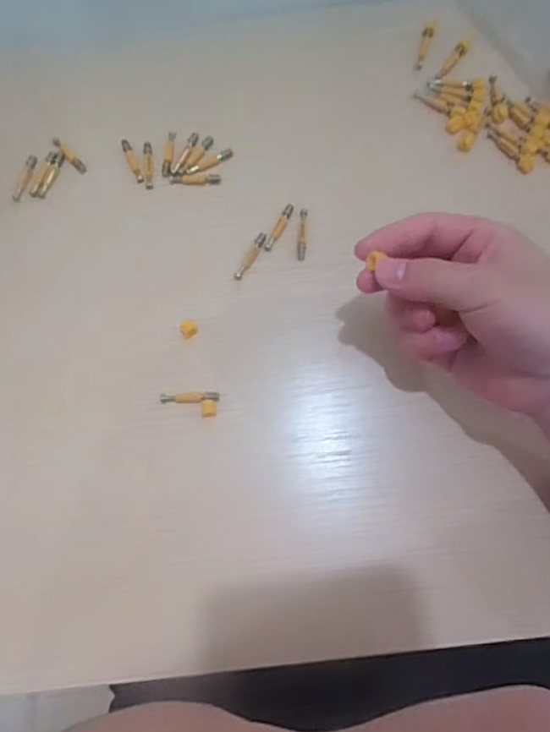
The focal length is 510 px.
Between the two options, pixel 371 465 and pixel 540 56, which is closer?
pixel 371 465

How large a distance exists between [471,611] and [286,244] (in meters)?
0.272

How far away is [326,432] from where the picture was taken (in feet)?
1.148

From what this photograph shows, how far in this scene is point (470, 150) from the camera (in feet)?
1.278

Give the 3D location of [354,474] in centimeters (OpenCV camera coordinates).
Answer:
(5.4, 7.3, 34.2)

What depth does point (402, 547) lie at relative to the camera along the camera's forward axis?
0.323 meters

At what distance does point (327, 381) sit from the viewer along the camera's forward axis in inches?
13.94

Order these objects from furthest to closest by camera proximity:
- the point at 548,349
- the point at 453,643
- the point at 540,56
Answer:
1. the point at 540,56
2. the point at 453,643
3. the point at 548,349

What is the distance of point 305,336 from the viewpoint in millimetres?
361

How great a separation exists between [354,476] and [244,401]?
0.090 meters

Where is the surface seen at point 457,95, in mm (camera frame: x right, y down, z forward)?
(142, -211, 396)

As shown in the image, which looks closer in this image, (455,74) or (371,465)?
(371,465)

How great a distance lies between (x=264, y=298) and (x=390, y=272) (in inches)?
4.70

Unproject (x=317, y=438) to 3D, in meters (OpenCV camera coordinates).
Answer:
(0.029, 0.050, 0.350)

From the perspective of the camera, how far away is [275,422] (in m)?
0.354

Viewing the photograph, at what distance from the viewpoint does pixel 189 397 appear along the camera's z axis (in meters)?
0.345

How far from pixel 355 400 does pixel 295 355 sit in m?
0.052

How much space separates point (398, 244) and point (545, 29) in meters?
0.282

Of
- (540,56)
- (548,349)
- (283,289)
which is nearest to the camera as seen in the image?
(548,349)

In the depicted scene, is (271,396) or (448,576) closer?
(448,576)

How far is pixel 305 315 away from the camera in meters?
0.363

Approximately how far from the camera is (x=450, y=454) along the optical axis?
333mm

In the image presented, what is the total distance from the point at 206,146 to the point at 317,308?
160 mm
